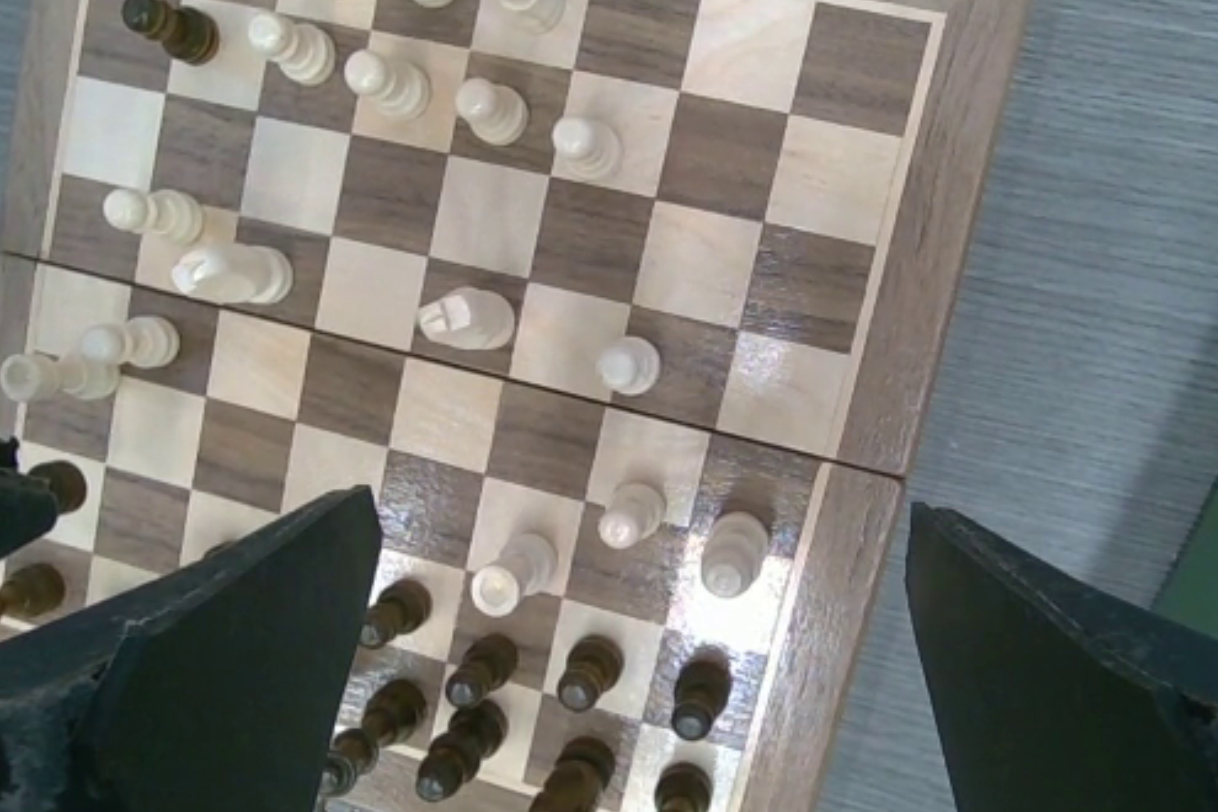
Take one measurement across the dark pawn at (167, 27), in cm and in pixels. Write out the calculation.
Physical size: about 2.7 cm
Opposite edges: (120, 12), (218, 44)
Size in pixels = sqrt((218 - 120)^2 + (44 - 12)^2) = 103 px
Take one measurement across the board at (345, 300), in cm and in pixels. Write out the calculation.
Physical size: about 28.3 cm
Opposite edges: (7, 216), (914, 442)
Size in pixels = sqrt((914 - 7)^2 + (442 - 216)^2) = 935 px
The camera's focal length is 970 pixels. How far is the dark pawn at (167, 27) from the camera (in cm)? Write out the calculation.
Depth = focal length * physical size / size in pixels = 970 * 2.7 / 103 = 25.4 cm
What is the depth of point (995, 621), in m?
0.11
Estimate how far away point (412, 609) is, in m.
0.28
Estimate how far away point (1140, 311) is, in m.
0.27
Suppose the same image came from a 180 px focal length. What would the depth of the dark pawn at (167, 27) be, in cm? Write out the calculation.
Depth = focal length * physical size / size in pixels = 180 * 2.7 / 103 = 4.7 cm
